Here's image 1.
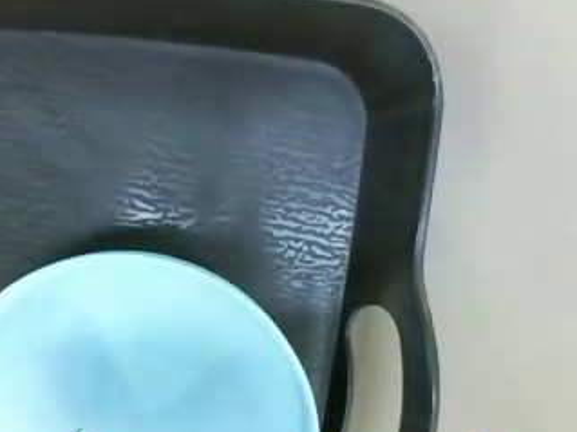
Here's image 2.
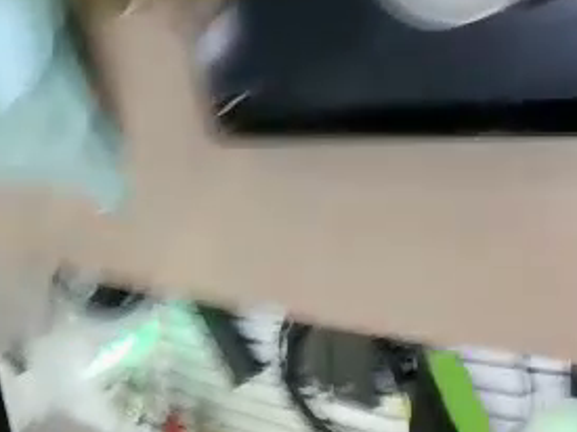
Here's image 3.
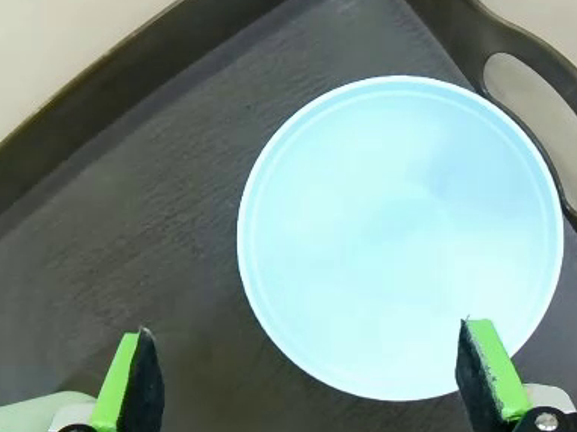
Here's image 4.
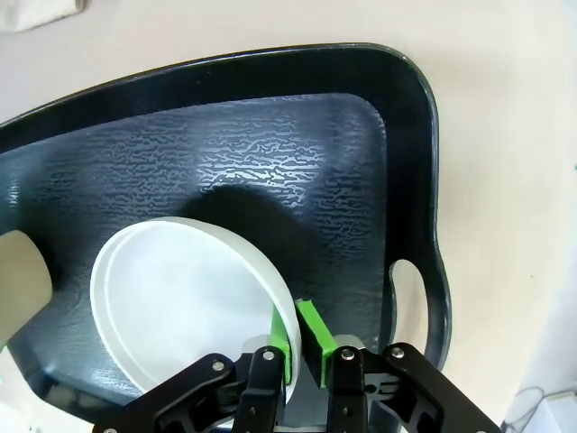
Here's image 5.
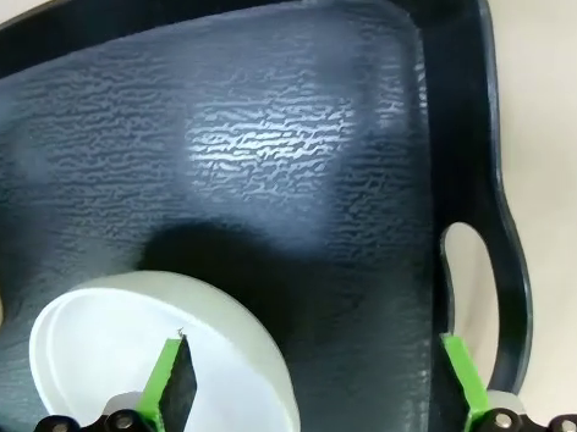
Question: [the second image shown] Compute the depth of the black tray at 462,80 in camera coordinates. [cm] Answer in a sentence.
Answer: It's roughly 48.2 cm from the lens.

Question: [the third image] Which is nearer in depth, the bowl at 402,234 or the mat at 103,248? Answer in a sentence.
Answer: I'd say the bowl.

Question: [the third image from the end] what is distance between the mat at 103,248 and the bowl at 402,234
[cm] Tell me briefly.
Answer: Around 14.7 cm, point to point.

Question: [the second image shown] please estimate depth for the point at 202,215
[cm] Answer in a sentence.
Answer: Its depth is about 71.1 cm.

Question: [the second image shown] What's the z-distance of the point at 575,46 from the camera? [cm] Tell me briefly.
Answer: 42.2 cm or so.

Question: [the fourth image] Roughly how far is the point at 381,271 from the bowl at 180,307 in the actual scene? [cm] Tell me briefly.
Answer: Just about 11.2 cm.

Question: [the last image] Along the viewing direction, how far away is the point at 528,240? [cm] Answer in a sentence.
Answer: The point at 528,240 sits about 15.7 cm away.

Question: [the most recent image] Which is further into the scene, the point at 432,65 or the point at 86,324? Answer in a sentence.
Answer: The point at 86,324 is the farther one.

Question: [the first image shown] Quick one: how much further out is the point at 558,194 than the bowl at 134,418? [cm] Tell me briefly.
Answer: 5.5 cm behind.

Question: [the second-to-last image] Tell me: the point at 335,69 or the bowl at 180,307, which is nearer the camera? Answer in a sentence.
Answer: The nearer one is the point at 335,69.

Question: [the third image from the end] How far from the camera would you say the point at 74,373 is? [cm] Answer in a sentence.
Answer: I'd say 25.6 cm.

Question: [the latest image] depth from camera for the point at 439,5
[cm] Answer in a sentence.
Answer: It's roughly 12.6 cm from the lens.

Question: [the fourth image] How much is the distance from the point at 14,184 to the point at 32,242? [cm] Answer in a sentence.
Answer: I'd say 5.0 cm.

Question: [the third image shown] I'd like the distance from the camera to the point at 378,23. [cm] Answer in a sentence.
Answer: I'd say 24.3 cm.

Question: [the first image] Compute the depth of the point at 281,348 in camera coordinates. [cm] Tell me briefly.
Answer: 18.2 cm, roughly.

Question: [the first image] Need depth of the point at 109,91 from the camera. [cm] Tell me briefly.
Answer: Looks like 22.2 cm.

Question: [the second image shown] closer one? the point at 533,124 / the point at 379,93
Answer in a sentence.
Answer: The nearer one is the point at 533,124.

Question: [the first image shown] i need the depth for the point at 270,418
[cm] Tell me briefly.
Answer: Estimated at 18.6 cm.

